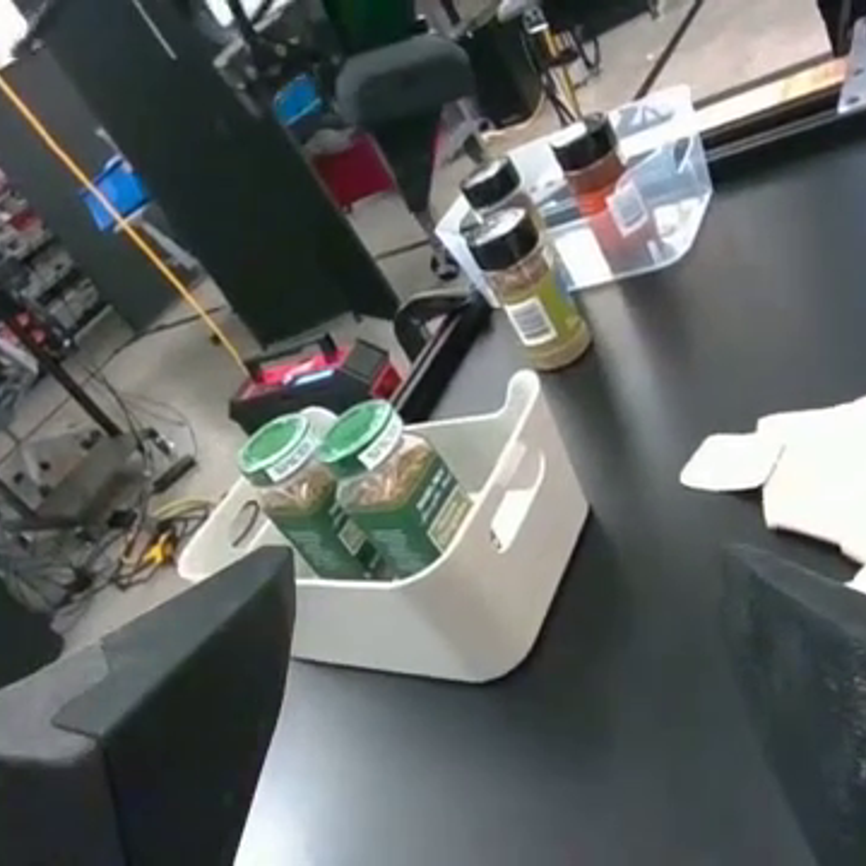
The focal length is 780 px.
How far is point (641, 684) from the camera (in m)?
0.32
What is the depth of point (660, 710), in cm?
30.5
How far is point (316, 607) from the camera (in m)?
0.36
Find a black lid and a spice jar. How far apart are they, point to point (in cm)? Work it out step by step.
Black lid: at (583, 143), depth: about 54.6 cm
Spice jar: at (400, 494), depth: about 36.9 cm
Gap in the image plane: about 26.3 cm
Depth gap = 54.6 - 36.9 = 17.7 cm
Distance = sqrt(gap in the image plane^2 + depth gap^2) = sqrt(26.3^2 + 17.7^2) = 31.7 cm
